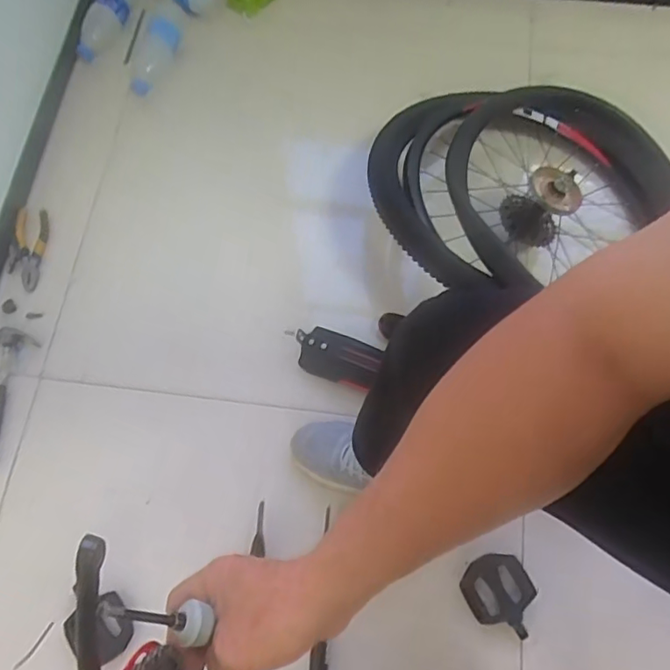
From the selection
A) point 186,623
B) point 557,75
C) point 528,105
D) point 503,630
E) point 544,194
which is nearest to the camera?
point 186,623

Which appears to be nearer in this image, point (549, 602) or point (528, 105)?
point (549, 602)

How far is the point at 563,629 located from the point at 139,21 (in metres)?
1.279

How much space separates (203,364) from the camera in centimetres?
90.1

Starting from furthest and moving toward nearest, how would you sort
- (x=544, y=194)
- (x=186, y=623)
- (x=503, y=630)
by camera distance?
(x=544, y=194)
(x=503, y=630)
(x=186, y=623)

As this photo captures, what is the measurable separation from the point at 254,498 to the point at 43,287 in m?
0.509

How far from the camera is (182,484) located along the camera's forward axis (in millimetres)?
853

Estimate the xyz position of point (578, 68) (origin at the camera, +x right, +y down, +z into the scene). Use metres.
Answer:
(0.450, -0.492, 1.051)

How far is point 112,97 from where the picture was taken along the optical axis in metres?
1.046

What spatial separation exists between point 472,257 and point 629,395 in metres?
0.522

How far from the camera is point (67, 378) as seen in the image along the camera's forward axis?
2.938 ft

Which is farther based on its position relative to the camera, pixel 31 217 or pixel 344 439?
pixel 31 217

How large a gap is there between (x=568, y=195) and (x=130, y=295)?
71.9cm

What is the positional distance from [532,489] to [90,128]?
102.5 centimetres

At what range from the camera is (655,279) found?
0.834ft

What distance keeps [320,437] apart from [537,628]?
424 mm

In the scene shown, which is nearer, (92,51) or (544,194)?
(544,194)

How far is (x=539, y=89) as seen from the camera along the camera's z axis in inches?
36.07

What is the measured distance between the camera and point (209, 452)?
86.7 centimetres

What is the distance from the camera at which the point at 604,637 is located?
80.4cm

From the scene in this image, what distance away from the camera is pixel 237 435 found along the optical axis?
2.869ft

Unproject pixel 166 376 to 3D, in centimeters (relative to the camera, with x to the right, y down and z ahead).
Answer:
(-27.4, 6.8, 89.7)

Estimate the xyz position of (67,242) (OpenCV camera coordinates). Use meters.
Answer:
(-0.483, -0.166, 1.000)
